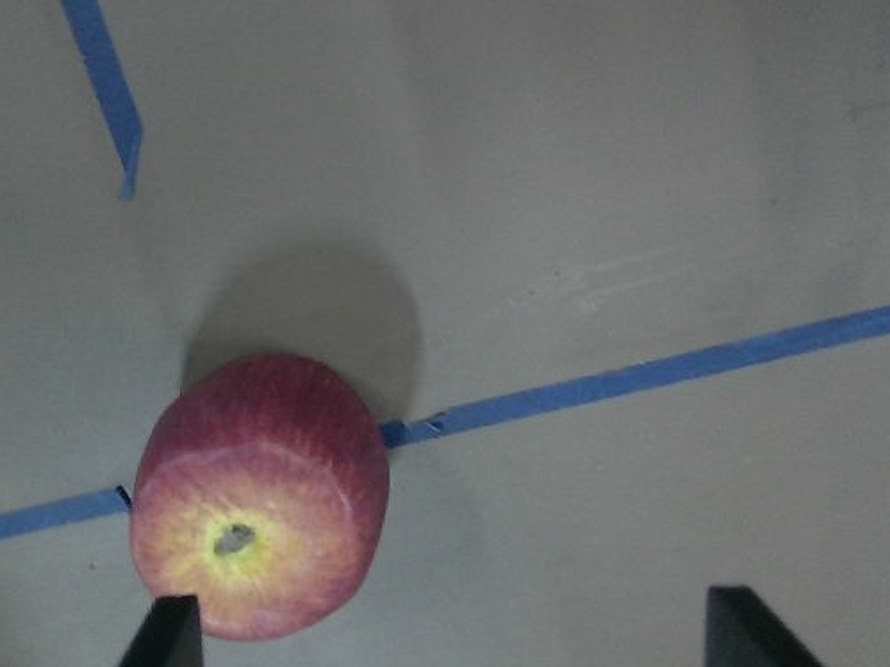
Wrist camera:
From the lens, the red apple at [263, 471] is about 21.6 cm away.
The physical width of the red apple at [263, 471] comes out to 6.7 cm.
